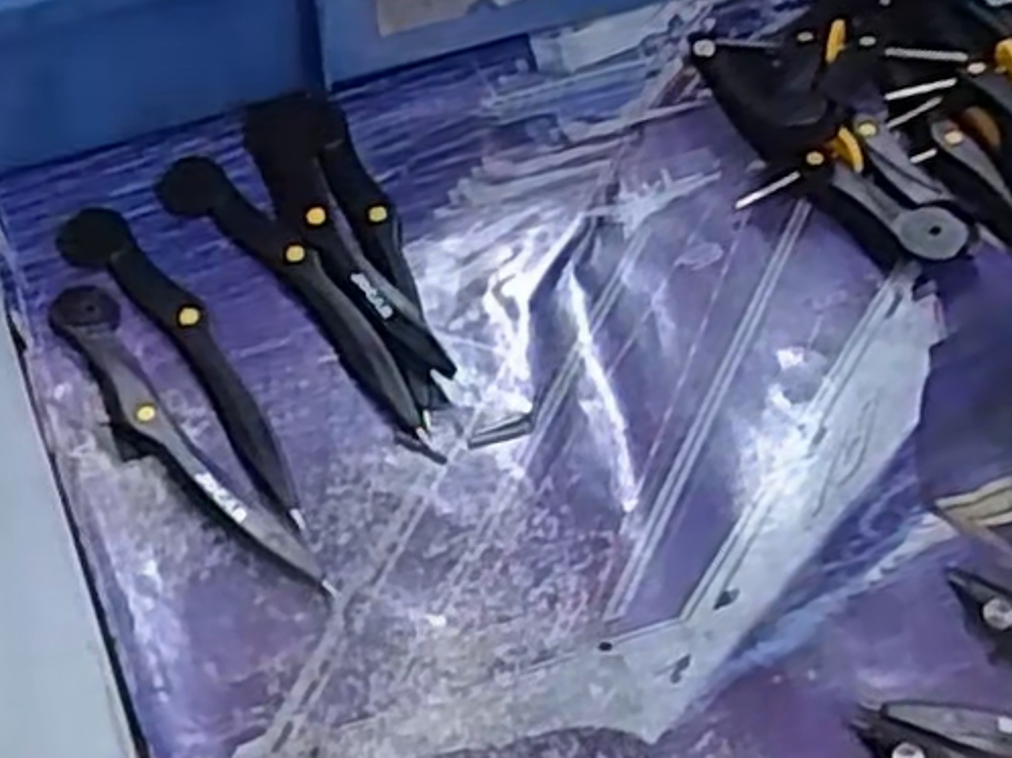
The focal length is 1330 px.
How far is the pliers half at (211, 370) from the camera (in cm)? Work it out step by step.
Endpoints: (58, 230), (303, 523)
Real size ≈ 10.4 cm
Size in the image = √((303 - 58)² + (523 - 230)²) = 382 px
Depth = focal length × real size / size in the image = 1330 × 10.4 / 382 = 36.2 cm
